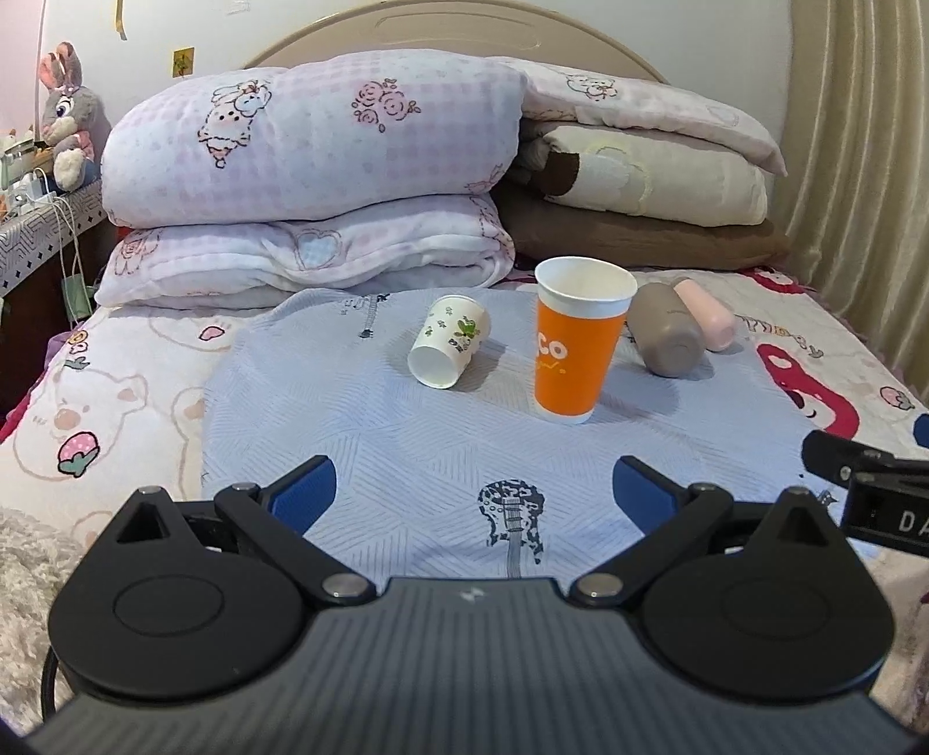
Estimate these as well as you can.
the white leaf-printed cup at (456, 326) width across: 56 mm.
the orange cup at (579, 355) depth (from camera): 338 mm.
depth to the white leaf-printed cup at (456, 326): 417 mm.
